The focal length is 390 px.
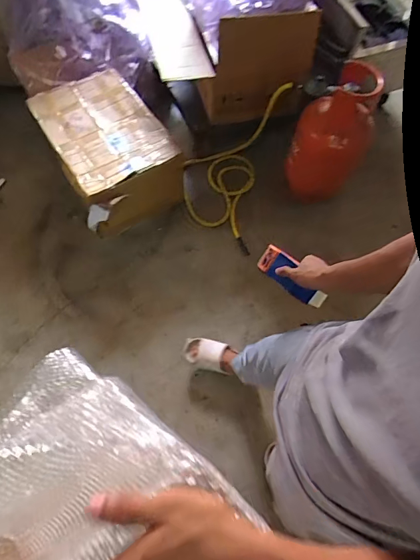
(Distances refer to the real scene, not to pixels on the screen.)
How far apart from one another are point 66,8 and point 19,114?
528mm

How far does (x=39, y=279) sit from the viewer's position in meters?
1.535

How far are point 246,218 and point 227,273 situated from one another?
28.3 centimetres

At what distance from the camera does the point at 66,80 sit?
65.78 inches

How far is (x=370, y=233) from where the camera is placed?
173.0cm

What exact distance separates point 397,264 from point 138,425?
0.433 meters

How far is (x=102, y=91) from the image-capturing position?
1.668 metres

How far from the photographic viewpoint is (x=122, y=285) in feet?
5.231

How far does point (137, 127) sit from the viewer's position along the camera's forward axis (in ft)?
5.259

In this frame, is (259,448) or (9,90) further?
(9,90)

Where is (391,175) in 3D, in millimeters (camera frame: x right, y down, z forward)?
(770, -441, 1652)

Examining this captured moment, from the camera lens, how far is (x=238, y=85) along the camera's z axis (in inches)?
62.93

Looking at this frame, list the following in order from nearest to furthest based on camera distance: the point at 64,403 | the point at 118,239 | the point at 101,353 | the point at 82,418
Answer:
the point at 82,418 → the point at 64,403 → the point at 101,353 → the point at 118,239

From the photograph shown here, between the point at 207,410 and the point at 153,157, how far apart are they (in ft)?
3.190

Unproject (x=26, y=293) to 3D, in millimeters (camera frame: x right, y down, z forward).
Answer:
(-711, 53, 1509)

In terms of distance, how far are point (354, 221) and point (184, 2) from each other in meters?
1.200

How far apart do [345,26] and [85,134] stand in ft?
3.890

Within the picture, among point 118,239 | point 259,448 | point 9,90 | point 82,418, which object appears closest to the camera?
point 82,418

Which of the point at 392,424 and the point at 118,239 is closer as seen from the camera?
the point at 392,424

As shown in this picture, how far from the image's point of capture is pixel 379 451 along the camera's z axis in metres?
0.332

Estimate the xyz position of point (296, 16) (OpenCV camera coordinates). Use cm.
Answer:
(33.3, -101.1, 149.5)

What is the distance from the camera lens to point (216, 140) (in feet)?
6.166

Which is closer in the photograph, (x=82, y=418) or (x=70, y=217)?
(x=82, y=418)
